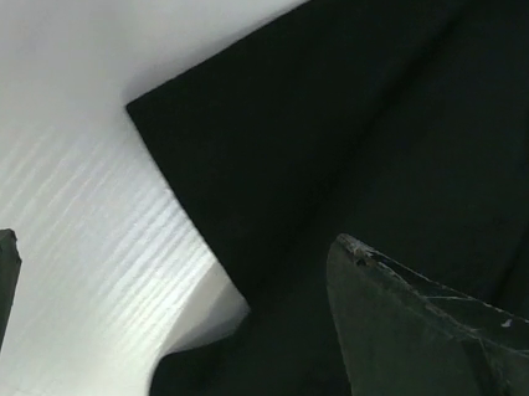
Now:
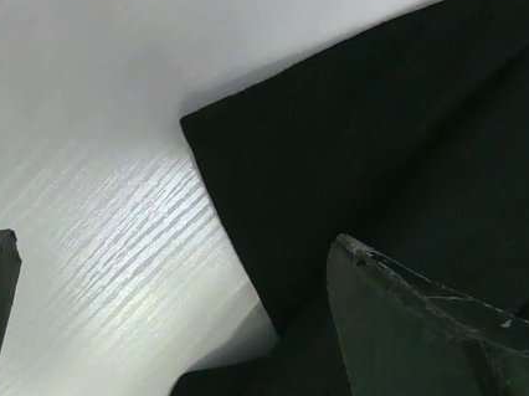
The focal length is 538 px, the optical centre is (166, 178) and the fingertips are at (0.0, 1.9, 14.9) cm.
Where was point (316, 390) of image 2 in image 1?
[295, 364]
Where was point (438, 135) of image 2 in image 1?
[387, 101]
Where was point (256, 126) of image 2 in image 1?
[202, 106]
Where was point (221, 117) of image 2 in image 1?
[166, 101]
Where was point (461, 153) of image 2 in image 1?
[413, 117]
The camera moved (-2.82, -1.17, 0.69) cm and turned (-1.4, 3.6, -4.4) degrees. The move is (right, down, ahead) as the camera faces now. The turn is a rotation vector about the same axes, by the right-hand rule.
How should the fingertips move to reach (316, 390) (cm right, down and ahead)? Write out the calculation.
In image 1: (295, 364)
Lens distortion: small
With the camera's turn undone = (295, 364) rotated by (1.4, -3.6, 4.4) degrees = (245, 355)
Disparity in x = 245 - 316 = -71 px
Pixels from centre = 245 - 166 = 79 px
Depth = (focal length * move right - pixels from centre * move ahead) / disparity = (538 * (-2.82) - 79 * 0.69) / (-71) = (-1517.16 - 54.51) / (-71) = -1571.67 / (-71) = 22.1 cm
Right of the camera = (x - centre x) * depth / focal length = (316 - 166) * 22.1 / 538 = 6.2 cm
Down from the camera = (y - centre y) * depth / focal length = (390 - 178) * 22.1 / 538 = 8.7 cm
Offset = (right, down, depth) - fingertips = (6.2, 8.7, 22.1) - (0.0, 1.9, 14.9) = (6.2, 6.8, 7.2) cm
Between the fingers? no
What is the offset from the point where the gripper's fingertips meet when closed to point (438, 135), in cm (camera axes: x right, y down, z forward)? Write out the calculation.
In image 1: (387, 101)
Lens distortion: small
With the camera's turn undone = (387, 101) rotated by (1.4, -3.6, 4.4) degrees = (355, 105)
Disparity in x = 355 - 438 = -83 px
Pixels from centre = 355 - 166 = 189 px
Depth = (focal length * move right - pixels from centre * move ahead) / disparity = (538 * (-2.82) - 189 * 0.69) / (-83) = (-1517.16 - 130.41) / (-83) = -1647.57 / (-83) = 19.9 cm
Right of the camera = (x - centre x) * depth / focal length = (438 - 166) * 19.9 / 538 = 10.1 cm
Down from the camera = (y - centre y) * depth / focal length = (135 - 178) * 19.9 / 538 = -1.6 cm
Offset = (right, down, depth) - fingertips = (10.1, -1.6, 19.9) - (0.0, 1.9, 14.9) = (10.1, -3.5, 5.0) cm
Between the fingers? no
